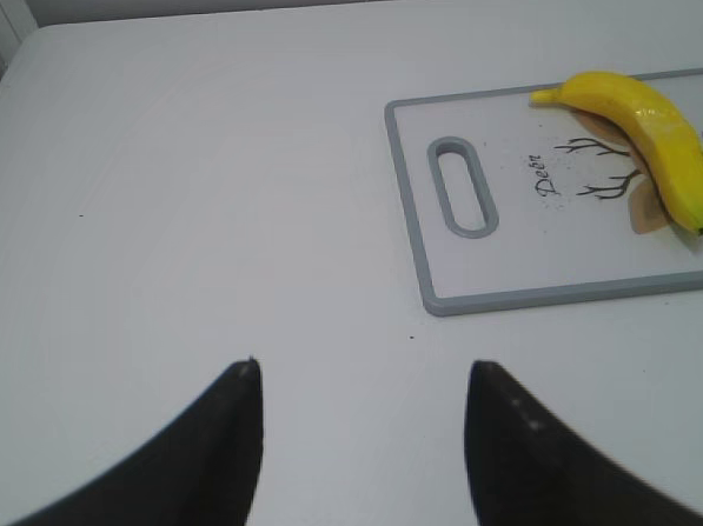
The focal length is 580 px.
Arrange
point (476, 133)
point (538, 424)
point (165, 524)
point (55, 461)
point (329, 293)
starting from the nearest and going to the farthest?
point (165, 524) < point (538, 424) < point (55, 461) < point (329, 293) < point (476, 133)

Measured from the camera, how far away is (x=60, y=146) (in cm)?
53.1

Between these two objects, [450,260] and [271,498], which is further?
[450,260]

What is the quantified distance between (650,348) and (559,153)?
0.588 feet

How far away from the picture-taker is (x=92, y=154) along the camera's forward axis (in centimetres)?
52.1

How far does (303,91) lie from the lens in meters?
0.560

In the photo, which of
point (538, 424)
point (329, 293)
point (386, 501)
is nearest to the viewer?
point (538, 424)

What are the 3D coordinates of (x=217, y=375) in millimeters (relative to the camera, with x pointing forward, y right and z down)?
(379, -87, 73)

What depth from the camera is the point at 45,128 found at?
0.548 meters

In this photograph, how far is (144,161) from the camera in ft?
1.673

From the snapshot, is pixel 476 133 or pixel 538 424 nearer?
pixel 538 424

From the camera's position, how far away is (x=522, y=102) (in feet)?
1.699

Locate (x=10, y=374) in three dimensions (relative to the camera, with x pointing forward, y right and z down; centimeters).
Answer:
(38.8, -22.6, 7.4)

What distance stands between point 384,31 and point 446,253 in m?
0.313

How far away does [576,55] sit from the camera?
56.6cm

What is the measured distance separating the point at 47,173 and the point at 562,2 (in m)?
0.548

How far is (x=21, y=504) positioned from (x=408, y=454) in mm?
223

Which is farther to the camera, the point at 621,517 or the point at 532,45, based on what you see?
the point at 532,45

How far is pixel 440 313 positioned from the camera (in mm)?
394

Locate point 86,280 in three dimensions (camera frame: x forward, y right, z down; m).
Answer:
(0.432, -0.196, 0.013)

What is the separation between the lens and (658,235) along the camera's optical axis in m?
0.419

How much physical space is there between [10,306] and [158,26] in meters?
0.377

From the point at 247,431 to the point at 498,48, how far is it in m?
0.563
